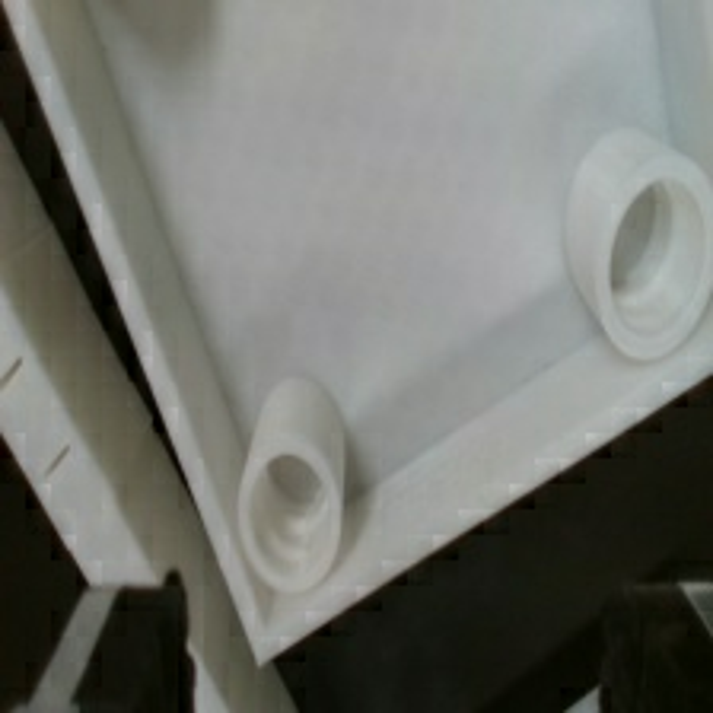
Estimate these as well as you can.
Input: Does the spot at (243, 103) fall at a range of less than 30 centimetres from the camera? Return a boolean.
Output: true
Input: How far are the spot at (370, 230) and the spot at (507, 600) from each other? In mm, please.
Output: about 99 millimetres
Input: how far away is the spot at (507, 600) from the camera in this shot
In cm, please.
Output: about 19.2 centimetres
